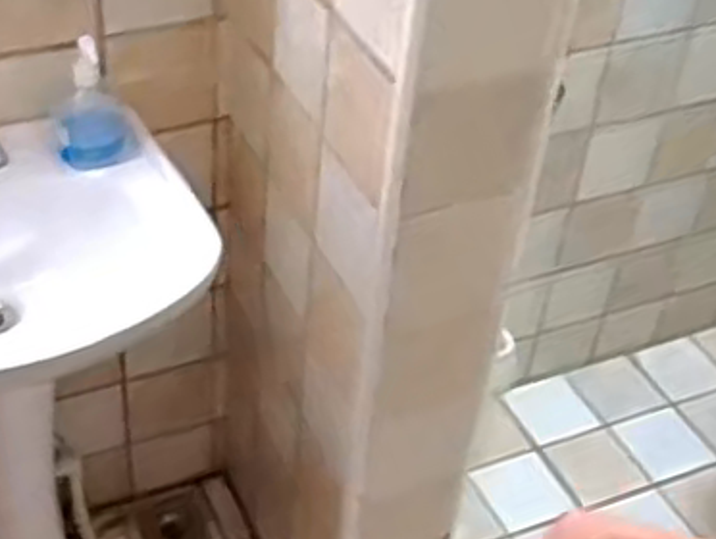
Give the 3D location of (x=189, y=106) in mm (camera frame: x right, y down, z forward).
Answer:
(-226, -218, 1556)

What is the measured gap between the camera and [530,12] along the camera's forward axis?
1150mm

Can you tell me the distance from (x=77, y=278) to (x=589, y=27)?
2.939 ft

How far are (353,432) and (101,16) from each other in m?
0.597

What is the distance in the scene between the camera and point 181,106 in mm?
1546

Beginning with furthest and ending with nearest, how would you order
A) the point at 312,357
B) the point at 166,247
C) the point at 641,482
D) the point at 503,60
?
the point at 641,482 → the point at 312,357 → the point at 166,247 → the point at 503,60

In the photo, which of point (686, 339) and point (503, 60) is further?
point (686, 339)

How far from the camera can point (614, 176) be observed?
6.740ft

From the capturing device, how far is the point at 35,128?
145.7 centimetres

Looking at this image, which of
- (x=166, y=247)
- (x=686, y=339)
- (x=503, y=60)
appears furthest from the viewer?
(x=686, y=339)

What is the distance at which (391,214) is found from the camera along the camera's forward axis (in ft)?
3.931

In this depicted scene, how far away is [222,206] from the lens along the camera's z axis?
5.458ft

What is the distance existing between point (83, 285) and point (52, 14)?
1.088 feet

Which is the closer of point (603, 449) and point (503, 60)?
point (503, 60)

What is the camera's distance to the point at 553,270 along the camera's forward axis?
2.148 m

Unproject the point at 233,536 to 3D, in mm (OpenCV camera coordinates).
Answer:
(-212, 456, 1966)

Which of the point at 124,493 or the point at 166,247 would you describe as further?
the point at 124,493

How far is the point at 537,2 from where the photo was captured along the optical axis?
114.5 centimetres

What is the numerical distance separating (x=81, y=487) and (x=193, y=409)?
23.0 cm

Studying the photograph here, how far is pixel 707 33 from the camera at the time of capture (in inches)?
77.33

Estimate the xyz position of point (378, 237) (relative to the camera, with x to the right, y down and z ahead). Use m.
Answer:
(0.021, -0.034, 1.267)

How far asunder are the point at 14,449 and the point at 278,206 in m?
0.472

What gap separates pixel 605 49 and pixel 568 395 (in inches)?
28.39
